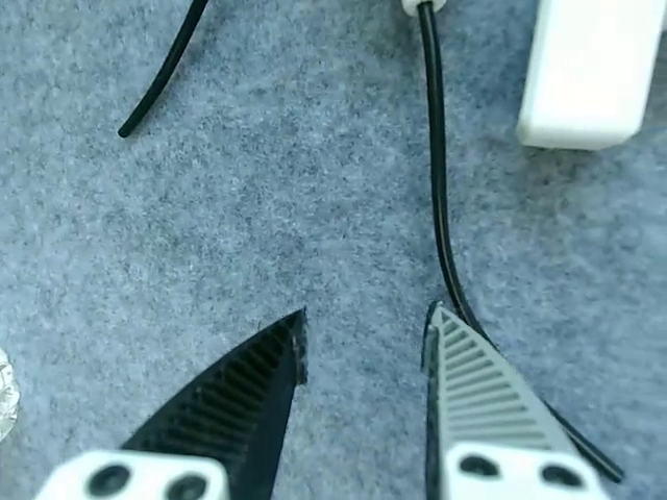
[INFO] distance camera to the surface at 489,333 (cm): 13.5
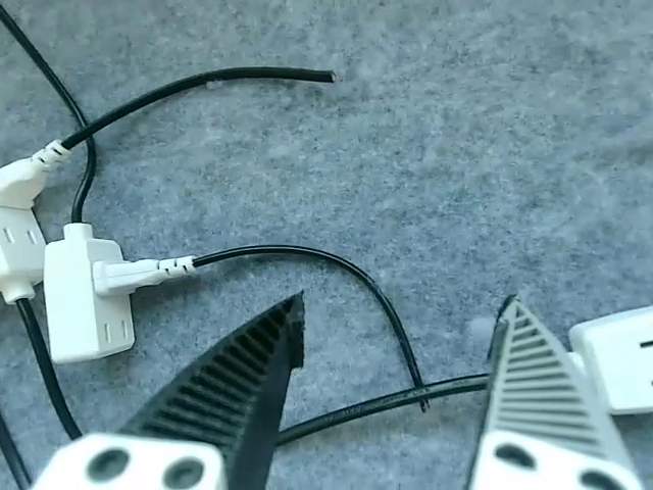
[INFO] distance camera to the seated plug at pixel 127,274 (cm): 18.5
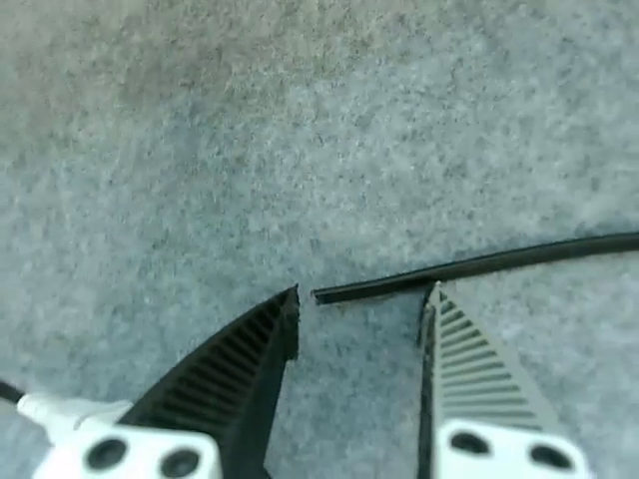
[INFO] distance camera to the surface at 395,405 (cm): 13.4
